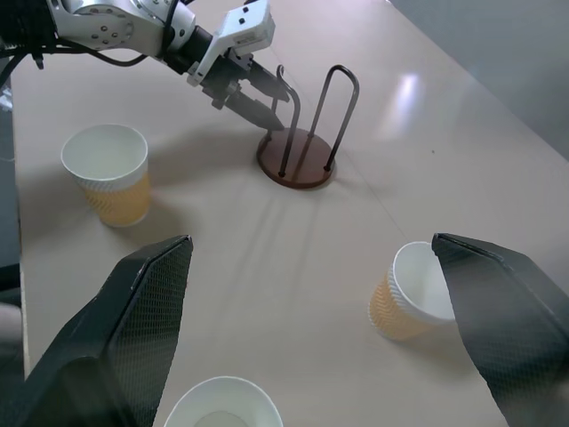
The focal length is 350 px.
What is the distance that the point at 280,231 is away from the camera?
0.401m

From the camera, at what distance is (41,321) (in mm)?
300

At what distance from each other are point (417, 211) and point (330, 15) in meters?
0.526

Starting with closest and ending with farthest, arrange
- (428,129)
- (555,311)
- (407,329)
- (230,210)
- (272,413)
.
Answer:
(555,311) < (272,413) < (407,329) < (230,210) < (428,129)

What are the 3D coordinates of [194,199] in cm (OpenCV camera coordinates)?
(-9.8, -1.7, 40.3)

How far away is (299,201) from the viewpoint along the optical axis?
1.419 ft

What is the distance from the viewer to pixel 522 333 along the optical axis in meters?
0.068

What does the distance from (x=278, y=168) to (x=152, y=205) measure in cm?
15.9

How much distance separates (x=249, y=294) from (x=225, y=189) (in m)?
0.135

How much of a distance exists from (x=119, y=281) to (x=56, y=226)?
0.343m

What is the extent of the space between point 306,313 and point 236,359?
0.081m

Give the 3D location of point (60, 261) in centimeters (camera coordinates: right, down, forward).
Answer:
(-21.0, 4.5, 33.3)

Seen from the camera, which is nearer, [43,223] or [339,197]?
[43,223]

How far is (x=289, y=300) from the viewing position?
35.6cm

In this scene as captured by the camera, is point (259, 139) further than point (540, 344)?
Yes

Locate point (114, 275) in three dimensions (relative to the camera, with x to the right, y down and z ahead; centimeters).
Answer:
(-3.5, 1.3, 7.3)

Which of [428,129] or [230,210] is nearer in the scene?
[230,210]

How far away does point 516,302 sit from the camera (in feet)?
0.228

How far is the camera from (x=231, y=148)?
1.514ft

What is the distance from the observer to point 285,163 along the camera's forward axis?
43.8 cm

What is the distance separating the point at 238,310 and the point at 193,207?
12.9 centimetres

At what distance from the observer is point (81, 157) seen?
32.1 centimetres

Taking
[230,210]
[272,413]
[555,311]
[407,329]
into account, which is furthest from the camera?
[230,210]
